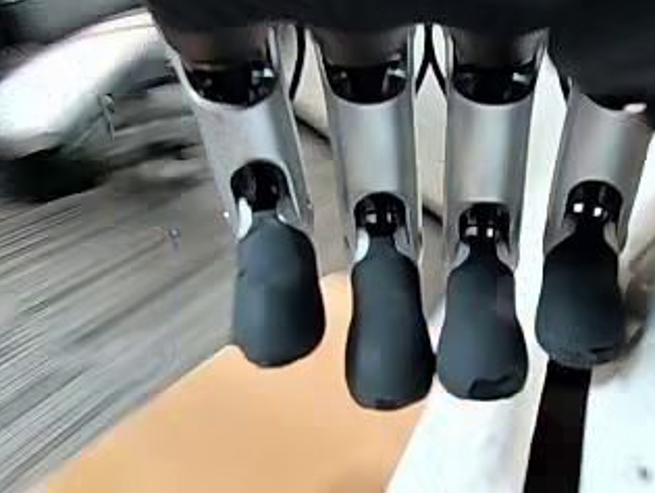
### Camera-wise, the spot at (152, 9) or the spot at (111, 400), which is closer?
the spot at (152, 9)

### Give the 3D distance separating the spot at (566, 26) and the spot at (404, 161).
7 centimeters

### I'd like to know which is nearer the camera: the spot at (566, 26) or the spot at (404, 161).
the spot at (566, 26)

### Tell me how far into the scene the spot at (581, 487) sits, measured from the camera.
8 centimeters

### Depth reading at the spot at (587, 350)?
9 centimeters

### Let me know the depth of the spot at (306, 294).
12 centimeters

